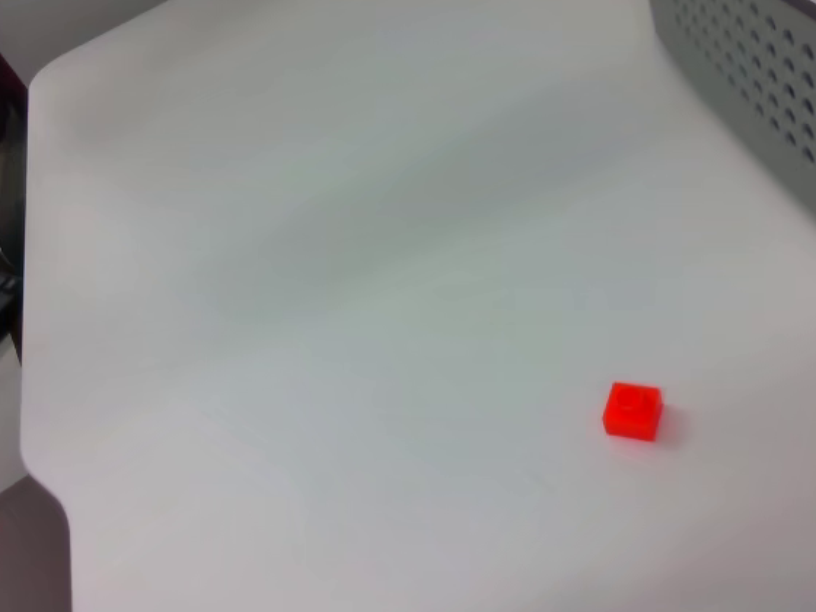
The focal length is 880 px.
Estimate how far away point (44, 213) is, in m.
0.522
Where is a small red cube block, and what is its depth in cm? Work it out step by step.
Position in the image: (633, 407)
Endpoints: (628, 436), (637, 386)
Size in the image = √((637 − 628)² + (436 − 386)²) = 51 px
Real size ≈ 1.7 cm
Depth = focal length × real size ÷ size in the image = 880 × 1.7 ÷ 51 = 29.3 cm
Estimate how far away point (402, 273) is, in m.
0.382
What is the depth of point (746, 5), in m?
0.292
